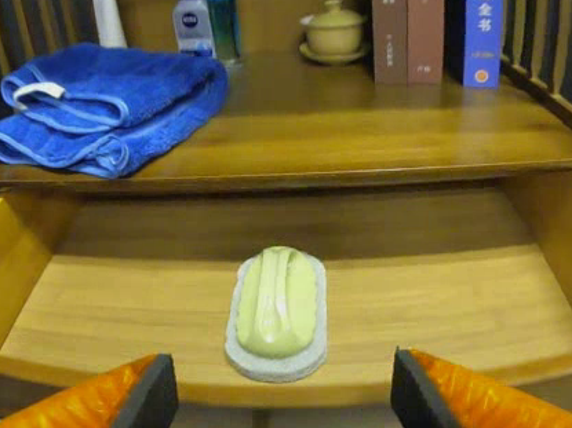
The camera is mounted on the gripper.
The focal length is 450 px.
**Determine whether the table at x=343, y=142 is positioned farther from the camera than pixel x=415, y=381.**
Yep

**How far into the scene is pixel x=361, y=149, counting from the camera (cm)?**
About 33.3 cm

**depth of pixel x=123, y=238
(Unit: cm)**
About 43.0 cm

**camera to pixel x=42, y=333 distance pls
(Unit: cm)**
About 33.0 cm

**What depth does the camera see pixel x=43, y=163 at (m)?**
About 0.331 m

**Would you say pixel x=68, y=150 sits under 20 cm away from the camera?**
Nope

